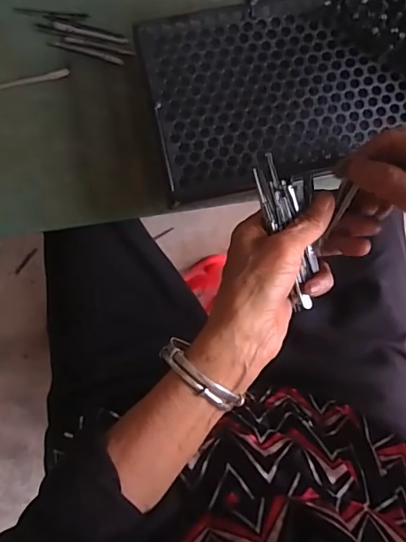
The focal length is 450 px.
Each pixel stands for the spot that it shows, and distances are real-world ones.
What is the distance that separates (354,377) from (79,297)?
1.040ft

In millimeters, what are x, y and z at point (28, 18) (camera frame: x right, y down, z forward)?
(-158, -229, 405)

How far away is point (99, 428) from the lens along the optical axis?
0.301 m

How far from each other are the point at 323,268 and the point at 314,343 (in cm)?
19.1

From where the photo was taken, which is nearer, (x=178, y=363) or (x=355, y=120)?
(x=178, y=363)

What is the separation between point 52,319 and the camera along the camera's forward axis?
0.540 meters

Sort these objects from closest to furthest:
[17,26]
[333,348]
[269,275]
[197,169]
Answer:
[269,275] < [197,169] < [17,26] < [333,348]

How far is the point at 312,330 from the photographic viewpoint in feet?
1.670

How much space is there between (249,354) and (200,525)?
114 mm

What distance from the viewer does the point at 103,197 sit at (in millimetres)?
416

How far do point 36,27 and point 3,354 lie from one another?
0.750m

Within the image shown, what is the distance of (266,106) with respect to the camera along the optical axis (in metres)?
0.357

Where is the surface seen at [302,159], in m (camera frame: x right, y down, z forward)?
(0.080, -0.089, 0.355)

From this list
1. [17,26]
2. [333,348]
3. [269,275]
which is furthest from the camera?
[333,348]

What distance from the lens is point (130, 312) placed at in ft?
1.776

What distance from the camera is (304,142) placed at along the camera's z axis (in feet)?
1.170

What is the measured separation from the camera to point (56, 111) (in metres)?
0.409

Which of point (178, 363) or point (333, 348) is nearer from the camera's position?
point (178, 363)

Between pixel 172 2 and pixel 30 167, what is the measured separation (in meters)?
0.202

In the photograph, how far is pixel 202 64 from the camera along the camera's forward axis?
35.5 centimetres

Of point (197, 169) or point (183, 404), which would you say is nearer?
point (183, 404)

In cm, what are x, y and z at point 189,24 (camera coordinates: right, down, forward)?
(-1.1, -19.6, 35.4)

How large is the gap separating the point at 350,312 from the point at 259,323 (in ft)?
0.837
